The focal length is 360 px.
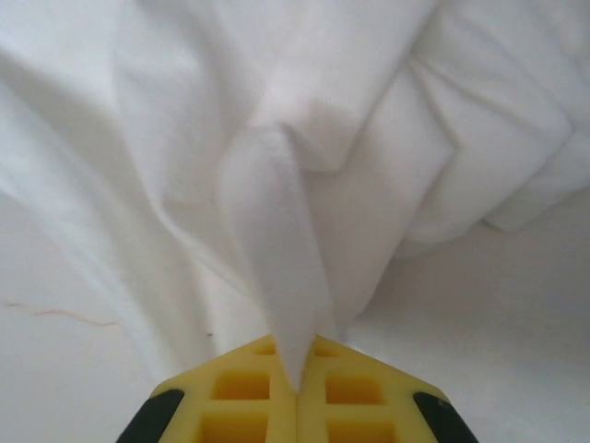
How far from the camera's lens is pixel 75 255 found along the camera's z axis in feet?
0.48

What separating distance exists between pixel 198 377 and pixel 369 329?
0.273 ft

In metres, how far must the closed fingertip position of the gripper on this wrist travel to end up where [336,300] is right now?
0.04

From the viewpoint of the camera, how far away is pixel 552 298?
0.416 feet

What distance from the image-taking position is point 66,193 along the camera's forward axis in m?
0.14

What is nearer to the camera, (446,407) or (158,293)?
(446,407)

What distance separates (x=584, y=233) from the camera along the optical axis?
4.87 inches

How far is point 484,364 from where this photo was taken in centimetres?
13.2

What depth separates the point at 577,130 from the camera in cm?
11.5

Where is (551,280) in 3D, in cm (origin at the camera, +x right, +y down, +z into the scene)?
(9.1, 2.1, 12.6)

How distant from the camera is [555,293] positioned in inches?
4.98

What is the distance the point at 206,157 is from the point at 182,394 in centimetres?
8.2

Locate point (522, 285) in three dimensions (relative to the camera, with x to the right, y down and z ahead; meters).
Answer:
(0.082, 0.023, 0.128)

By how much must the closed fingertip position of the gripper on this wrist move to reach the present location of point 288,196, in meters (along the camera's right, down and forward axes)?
(-0.003, -0.041, 0.018)

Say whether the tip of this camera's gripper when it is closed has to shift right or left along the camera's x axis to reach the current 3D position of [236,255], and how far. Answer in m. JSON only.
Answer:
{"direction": "left", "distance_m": 0.022}

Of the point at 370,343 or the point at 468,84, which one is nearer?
the point at 468,84

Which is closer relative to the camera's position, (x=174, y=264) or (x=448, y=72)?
(x=448, y=72)

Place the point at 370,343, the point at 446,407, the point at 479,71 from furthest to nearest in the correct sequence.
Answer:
the point at 370,343 > the point at 479,71 > the point at 446,407

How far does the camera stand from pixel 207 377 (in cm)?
6.9

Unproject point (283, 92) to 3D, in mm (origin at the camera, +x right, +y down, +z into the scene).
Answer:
(-3, -43, 120)

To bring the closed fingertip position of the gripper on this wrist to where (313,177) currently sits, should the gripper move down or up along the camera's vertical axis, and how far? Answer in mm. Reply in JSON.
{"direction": "up", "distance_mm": 48}

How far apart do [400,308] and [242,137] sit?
84 mm

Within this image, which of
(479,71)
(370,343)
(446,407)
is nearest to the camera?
(446,407)

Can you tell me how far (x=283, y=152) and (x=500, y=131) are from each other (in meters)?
0.07

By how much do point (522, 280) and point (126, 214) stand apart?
150 mm

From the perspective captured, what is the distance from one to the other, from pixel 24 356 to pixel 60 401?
2.5cm

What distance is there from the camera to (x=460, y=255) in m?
0.13
